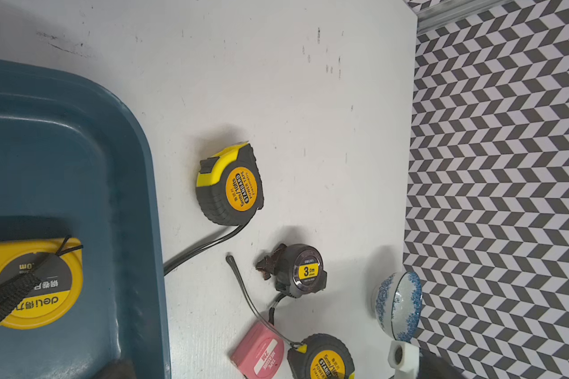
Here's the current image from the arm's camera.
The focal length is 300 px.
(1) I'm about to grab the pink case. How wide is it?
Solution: approximately 5.4 centimetres
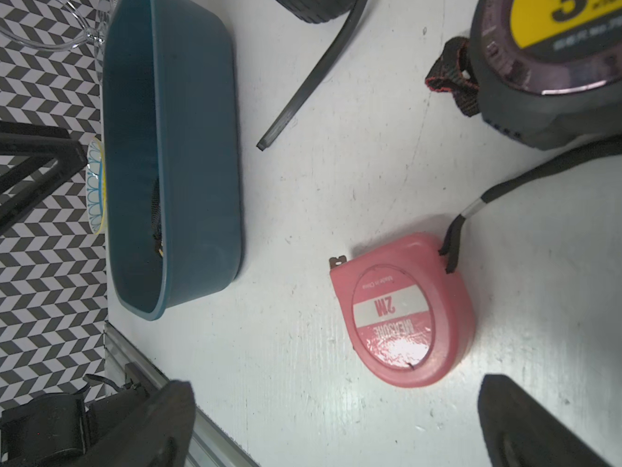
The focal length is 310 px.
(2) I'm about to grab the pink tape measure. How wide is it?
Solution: approximately 5.5 centimetres
